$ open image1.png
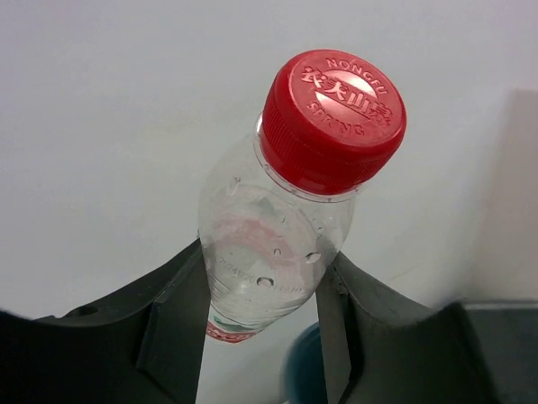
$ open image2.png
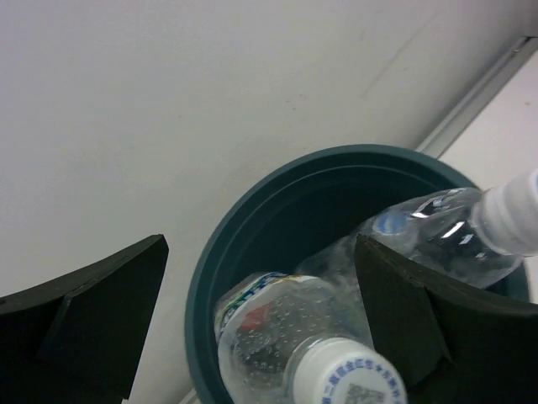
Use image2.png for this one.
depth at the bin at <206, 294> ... 28.0 cm
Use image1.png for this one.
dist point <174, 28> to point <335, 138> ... 38.5 cm
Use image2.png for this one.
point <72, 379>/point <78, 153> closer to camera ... point <72, 379>
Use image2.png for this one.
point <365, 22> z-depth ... 41.6 cm
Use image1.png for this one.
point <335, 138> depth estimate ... 7.3 cm
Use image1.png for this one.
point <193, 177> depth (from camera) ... 46.8 cm
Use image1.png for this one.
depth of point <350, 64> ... 8.5 cm
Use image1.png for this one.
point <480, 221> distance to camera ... 89.7 cm
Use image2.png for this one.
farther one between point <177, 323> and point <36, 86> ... point <177, 323>
